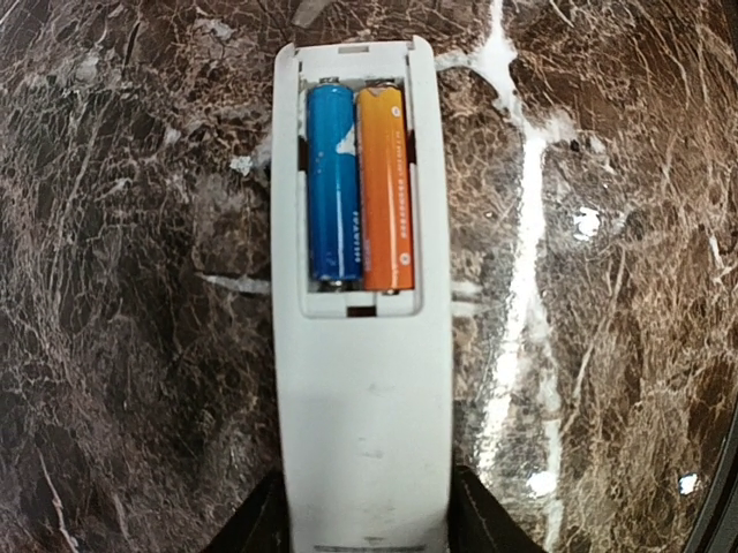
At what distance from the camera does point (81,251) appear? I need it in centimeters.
9.9 centimeters

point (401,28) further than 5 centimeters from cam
yep

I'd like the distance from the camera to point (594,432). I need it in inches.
3.7 inches

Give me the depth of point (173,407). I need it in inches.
3.8 inches

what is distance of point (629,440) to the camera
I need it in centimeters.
9.3 centimeters

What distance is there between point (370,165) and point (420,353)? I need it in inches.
1.5 inches

